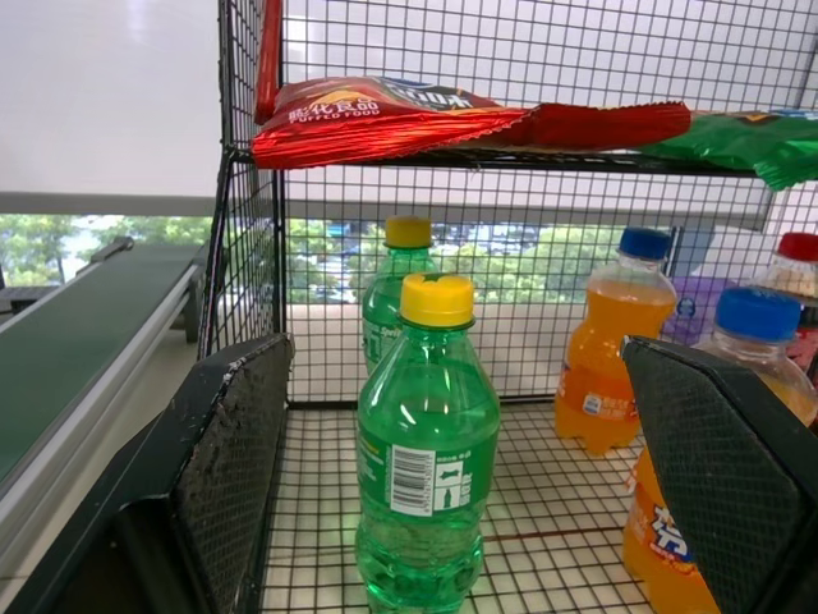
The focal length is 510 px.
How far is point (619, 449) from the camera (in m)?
0.373
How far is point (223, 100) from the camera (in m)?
0.168
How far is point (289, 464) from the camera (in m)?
0.337
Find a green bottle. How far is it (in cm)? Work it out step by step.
Pixel: (428, 448)
Opposite edges: (359, 442), (495, 445)
Apparent size = √((495 − 359)² + (445 − 442)²) = 136 px
Real size ≈ 5.7 cm
Depth = focal length × real size / apparent size = 510 × 5.7 / 136 = 21.4 cm
